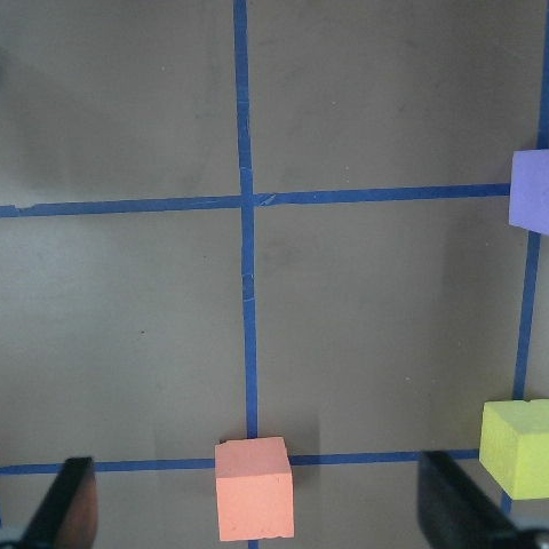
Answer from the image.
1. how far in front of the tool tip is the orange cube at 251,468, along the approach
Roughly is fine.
about 27 cm
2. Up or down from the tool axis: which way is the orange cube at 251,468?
down
